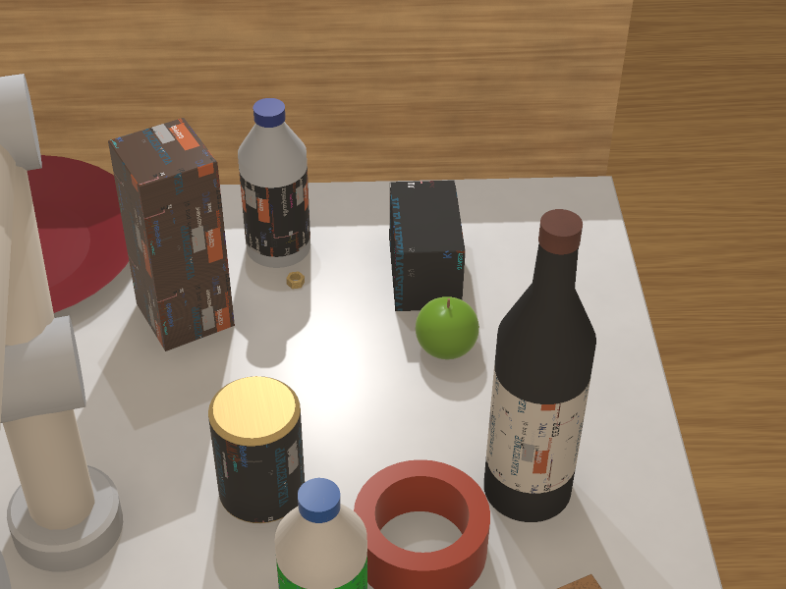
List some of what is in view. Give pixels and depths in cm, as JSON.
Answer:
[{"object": "can", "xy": [257, 448], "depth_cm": 103.0}]

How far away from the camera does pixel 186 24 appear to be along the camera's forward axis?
136.4cm

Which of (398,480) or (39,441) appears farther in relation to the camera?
(398,480)

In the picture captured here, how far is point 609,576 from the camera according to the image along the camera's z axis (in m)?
1.067

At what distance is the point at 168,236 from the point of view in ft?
3.796

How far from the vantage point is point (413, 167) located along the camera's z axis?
150.9cm

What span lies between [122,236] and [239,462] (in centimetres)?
38.9

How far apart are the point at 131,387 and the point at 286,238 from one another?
219 mm

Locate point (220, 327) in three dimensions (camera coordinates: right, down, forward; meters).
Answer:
(-0.167, 0.032, 1.263)

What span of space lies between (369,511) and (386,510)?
0.135ft

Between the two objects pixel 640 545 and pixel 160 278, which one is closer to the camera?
pixel 640 545

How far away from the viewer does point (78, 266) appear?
1.326m

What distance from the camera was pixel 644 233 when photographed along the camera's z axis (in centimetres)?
277.7

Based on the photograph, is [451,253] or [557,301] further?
[451,253]

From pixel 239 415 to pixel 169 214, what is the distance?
0.678 ft

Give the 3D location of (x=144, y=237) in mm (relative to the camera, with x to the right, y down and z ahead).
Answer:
(-219, -51, 1153)

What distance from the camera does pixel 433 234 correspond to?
1255 millimetres

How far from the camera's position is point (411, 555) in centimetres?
102.3
